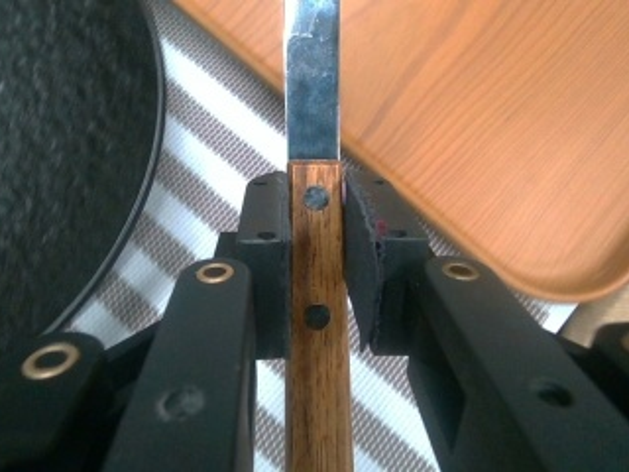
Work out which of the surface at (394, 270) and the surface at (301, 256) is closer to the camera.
The surface at (394, 270)
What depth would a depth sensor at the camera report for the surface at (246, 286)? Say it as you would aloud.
Seven centimetres
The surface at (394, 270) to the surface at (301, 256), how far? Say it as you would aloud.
Three centimetres
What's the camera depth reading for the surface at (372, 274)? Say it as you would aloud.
Nine centimetres
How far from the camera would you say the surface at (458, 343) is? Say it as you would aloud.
Seven centimetres
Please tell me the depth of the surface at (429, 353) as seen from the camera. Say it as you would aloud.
Eight centimetres
